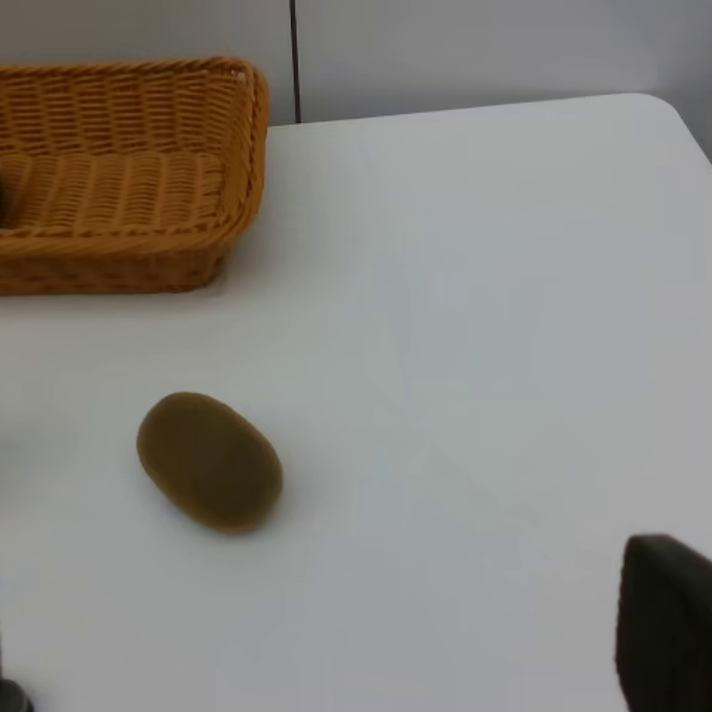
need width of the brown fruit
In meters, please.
Roughly 0.054 meters
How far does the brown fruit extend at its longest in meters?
Roughly 0.082 meters
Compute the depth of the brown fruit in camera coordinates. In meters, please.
Roughly 0.425 meters
